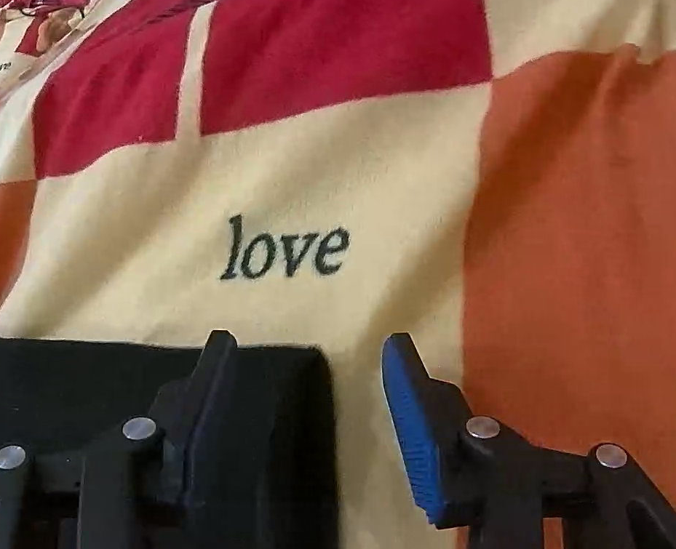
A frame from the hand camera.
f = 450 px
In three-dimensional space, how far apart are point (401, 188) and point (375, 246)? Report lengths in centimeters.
2.2 cm

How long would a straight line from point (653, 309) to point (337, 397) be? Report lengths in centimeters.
10.1 cm

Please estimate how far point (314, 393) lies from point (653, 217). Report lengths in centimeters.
11.8 cm

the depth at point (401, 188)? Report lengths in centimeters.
15.1 cm

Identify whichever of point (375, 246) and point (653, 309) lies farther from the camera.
point (375, 246)

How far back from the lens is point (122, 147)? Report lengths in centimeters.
19.0 cm

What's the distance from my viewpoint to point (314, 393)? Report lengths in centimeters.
13.7 cm

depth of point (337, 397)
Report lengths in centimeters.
14.2 cm

